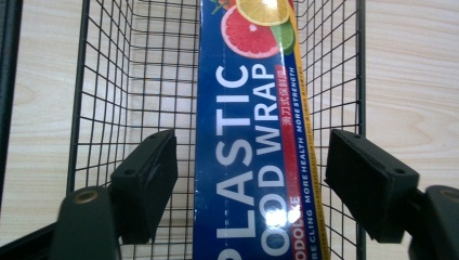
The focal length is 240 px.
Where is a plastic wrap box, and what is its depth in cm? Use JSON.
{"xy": [251, 134], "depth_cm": 9.4}
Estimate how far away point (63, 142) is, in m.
0.18
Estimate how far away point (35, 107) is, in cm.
17.8
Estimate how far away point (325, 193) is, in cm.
20.5
